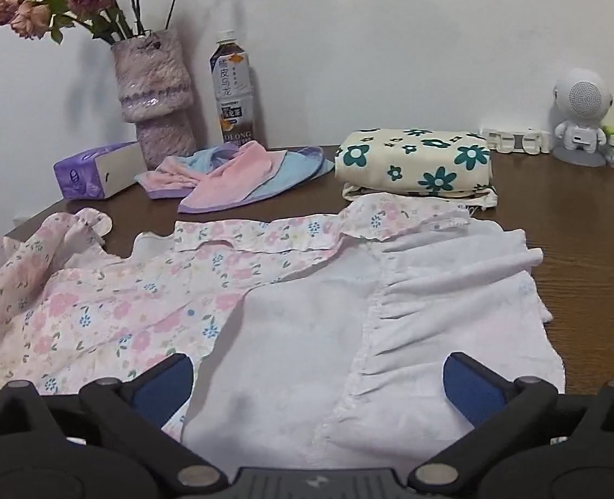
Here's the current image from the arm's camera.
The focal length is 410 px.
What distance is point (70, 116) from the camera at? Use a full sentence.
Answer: Point (70, 116) appears at a camera distance of 0.855 metres.
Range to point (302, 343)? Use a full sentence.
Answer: Seen from the camera, point (302, 343) lies at a depth of 0.224 metres.
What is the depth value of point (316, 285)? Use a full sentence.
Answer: The camera sees point (316, 285) at a depth of 0.257 metres.
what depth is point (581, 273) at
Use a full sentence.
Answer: Along the camera's viewing axis, point (581, 273) is 0.248 metres out.
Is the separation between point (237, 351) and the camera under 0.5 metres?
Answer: yes
